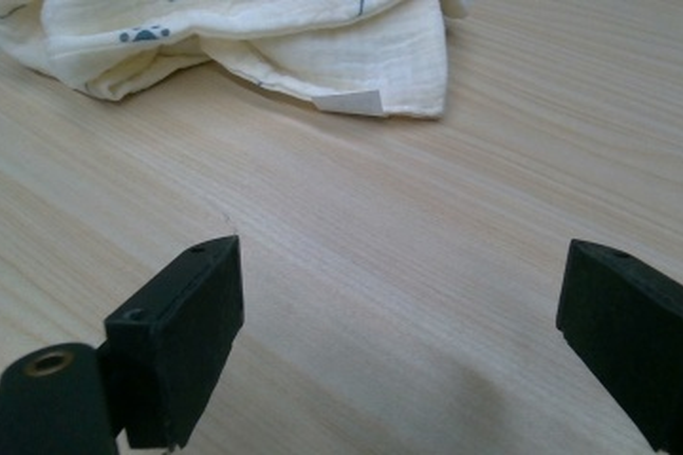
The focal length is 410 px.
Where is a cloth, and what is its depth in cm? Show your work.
Position in the image: (329, 52)
Endpoints: (16, 58), (444, 58)
Size in the image = 444 − 16 = 428 px
Actual size ≈ 18.8 cm
Distance = focal length × actual size ÷ size in the image = 410 × 18.8 ÷ 428 = 18.0 cm
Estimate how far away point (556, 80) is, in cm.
20.7
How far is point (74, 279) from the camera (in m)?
0.133
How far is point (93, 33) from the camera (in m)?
0.155
